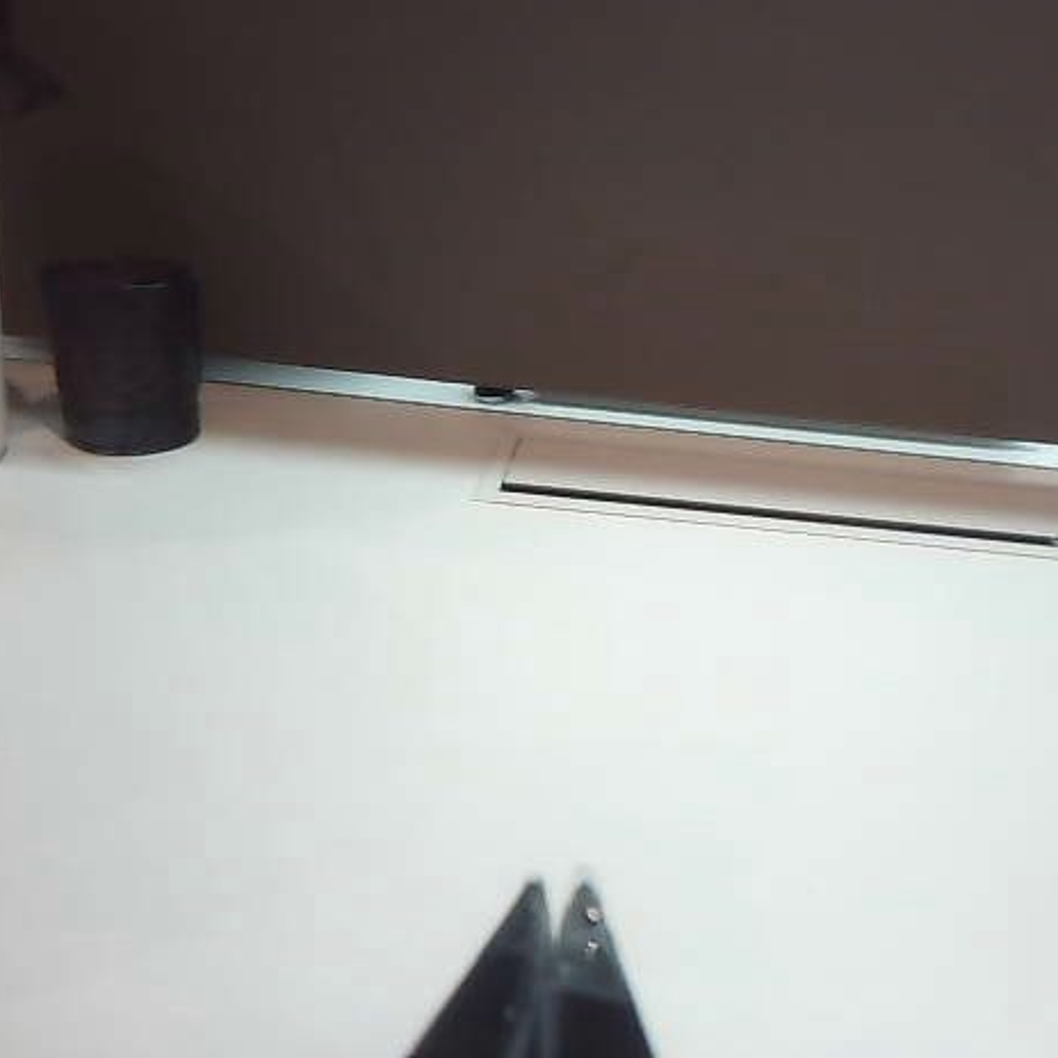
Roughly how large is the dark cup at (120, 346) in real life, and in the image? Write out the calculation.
Real span ~ 11.1 cm
Opposite edges: (120, 261), (120, 452)
Span in the image = 452 - 261 = 191 px
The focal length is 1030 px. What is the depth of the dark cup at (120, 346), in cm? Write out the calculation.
Distance = focal length * real span / span in the image = 1030 * 11.1 / 191 = 59.9 cm
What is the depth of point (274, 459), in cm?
62.9
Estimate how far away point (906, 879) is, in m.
0.36
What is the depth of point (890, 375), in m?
0.72
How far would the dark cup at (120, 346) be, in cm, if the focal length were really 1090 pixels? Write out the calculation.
Distance = focal length * real span / span in the image = 1090 * 11.1 / 191 = 63.3 cm
